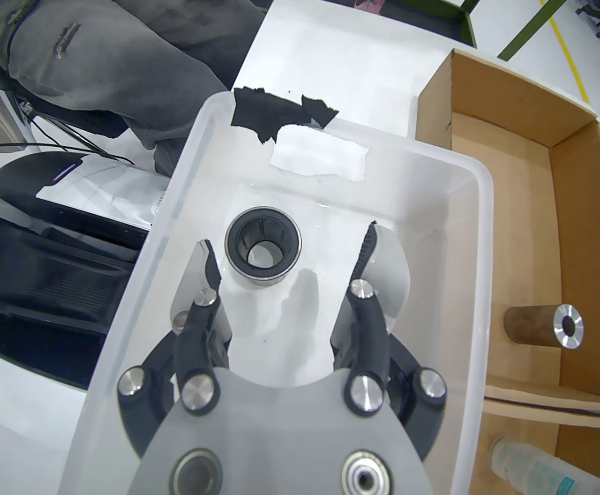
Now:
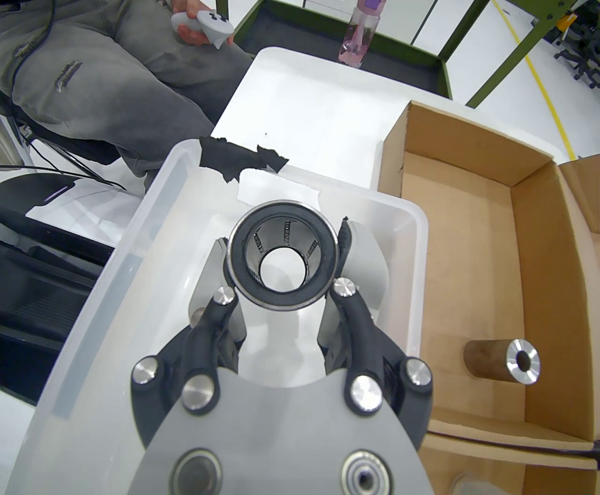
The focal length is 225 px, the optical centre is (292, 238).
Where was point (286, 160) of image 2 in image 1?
[335, 112]
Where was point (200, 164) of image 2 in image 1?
[232, 122]
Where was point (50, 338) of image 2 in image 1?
[75, 317]
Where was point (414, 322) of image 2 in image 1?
[481, 288]
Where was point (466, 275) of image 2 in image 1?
[506, 241]
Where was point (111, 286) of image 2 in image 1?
[155, 259]
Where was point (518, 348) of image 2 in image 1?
[564, 313]
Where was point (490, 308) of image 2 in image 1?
[529, 274]
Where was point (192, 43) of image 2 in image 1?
out of view
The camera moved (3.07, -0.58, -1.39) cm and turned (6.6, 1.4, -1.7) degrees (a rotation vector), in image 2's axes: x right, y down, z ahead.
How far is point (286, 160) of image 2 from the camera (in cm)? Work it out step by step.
Same point in image 1: (335, 112)
Lens distortion: small
Without the rotation = (335, 112) rotated by (-6.6, -1.4, 1.7) degrees = (330, 146)
Parallax in x = 330 - 286 = 44 px
Pixels from centre = 330 - 292 = 38 px
Depth = (focal length * move right - pixels from centre * move ahead) / parallax = (225 * 3.07 - 38 * (-1.39)) / 44 = (690.75 - (-52.82)) / 44 = 743.57 / 44 = 16.9 cm
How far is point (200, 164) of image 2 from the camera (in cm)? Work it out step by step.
Same point in image 1: (232, 122)
Lens distortion: small
Without the rotation = (232, 122) rotated by (-6.6, -1.4, 1.7) degrees = (232, 151)
Parallax in x = 232 - 200 = 32 px
Pixels from centre = 232 - 292 = -60 px
Depth = (focal length * move right - pixels from centre * move ahead) / parallax = (225 * 3.07 - (-60) * (-1.39)) / 32 = (690.75 - 83.4) / 32 = 607.35 / 32 = 19.0 cm
